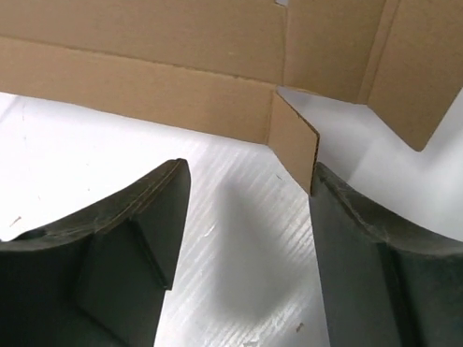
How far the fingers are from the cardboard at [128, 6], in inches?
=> Estimated at 3.1 in.
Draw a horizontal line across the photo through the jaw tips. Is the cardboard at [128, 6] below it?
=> No.
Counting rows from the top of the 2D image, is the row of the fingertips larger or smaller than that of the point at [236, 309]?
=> The row number is smaller for the fingertips.
